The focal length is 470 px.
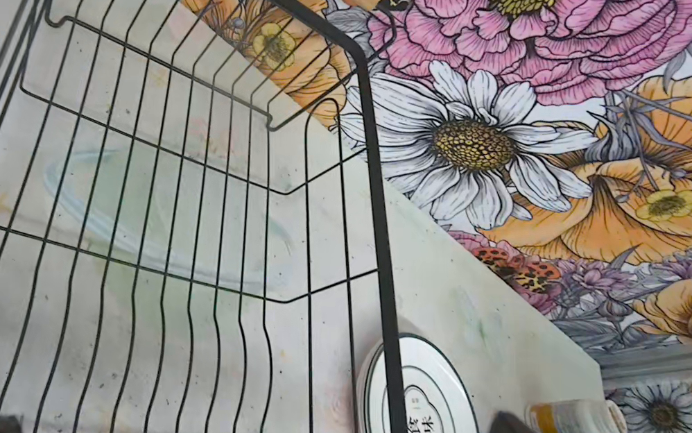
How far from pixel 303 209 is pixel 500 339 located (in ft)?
1.285

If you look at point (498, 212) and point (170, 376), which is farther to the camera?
point (498, 212)

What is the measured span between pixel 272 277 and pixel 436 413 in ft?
0.804

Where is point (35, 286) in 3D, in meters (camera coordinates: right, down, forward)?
(-0.245, 0.052, 0.335)

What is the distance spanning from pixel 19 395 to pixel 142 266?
0.429ft

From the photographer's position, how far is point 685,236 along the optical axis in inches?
28.92

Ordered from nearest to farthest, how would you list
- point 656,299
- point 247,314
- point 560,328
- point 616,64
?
1. point 247,314
2. point 616,64
3. point 656,299
4. point 560,328

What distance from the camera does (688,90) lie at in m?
0.570

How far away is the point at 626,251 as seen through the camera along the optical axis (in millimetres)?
775

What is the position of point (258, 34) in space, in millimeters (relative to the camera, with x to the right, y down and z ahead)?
(-116, -219, 576)

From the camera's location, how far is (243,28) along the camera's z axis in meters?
0.572

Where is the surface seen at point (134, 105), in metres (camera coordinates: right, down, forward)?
(-0.223, -0.108, 0.451)

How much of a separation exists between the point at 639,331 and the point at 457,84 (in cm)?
58.4

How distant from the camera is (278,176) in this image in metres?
0.566

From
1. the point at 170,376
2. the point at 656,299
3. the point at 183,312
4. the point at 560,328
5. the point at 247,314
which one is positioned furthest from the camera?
the point at 560,328

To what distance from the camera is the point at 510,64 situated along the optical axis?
1.861ft

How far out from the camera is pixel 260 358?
460 millimetres

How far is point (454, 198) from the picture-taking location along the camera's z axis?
0.745m

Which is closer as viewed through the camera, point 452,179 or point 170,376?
point 170,376

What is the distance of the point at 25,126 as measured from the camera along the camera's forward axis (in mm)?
366

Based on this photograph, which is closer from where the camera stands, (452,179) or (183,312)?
(183,312)

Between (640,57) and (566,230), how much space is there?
0.901 ft

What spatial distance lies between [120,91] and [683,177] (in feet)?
2.210
